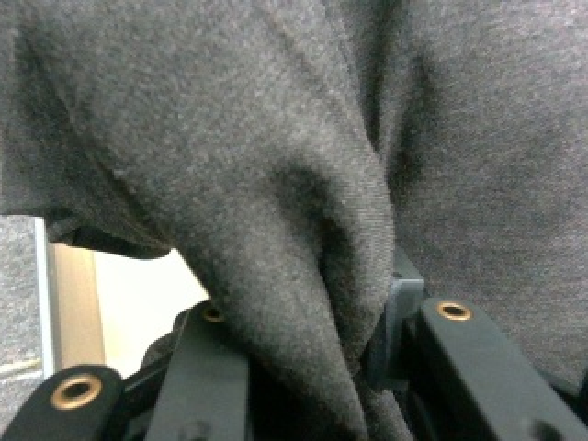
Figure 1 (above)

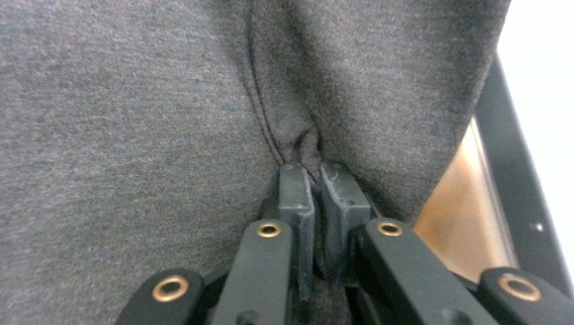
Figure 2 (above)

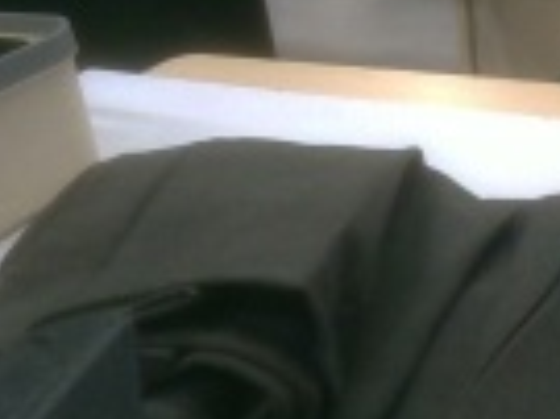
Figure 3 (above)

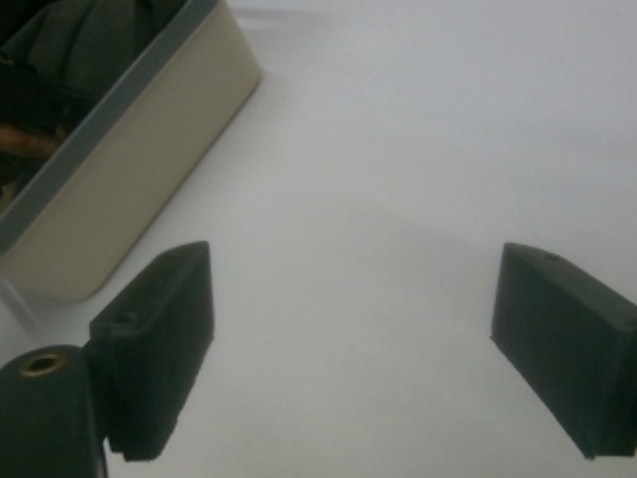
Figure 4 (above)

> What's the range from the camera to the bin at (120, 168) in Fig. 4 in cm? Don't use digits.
Twenty-nine centimetres.
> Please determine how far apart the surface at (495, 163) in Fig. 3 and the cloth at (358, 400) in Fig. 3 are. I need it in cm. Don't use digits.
Twenty-five centimetres.
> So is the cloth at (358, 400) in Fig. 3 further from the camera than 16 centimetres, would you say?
Yes.
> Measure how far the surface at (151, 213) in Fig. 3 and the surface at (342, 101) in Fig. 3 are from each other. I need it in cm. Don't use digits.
Twenty-eight centimetres.
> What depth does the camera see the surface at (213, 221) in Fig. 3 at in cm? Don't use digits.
Thirty-two centimetres.
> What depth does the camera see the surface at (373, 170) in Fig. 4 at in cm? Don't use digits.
Twenty-seven centimetres.
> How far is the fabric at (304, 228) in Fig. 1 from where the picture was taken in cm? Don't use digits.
Six centimetres.
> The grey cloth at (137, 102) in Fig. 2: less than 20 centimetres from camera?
Yes.
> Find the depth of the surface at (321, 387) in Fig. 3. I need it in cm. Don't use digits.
Twenty-six centimetres.
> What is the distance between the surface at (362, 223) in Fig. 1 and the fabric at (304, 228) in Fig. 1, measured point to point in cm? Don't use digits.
One centimetre.
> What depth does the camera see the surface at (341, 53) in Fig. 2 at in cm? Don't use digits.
Nine centimetres.
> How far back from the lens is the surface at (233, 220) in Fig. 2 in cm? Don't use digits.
Twelve centimetres.
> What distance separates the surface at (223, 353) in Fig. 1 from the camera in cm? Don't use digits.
Six centimetres.
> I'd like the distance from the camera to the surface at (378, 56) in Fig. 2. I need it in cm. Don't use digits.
Nine centimetres.
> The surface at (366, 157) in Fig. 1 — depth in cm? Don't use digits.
Six centimetres.
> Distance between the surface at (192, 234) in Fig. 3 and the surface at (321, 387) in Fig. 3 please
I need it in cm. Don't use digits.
Nine centimetres.
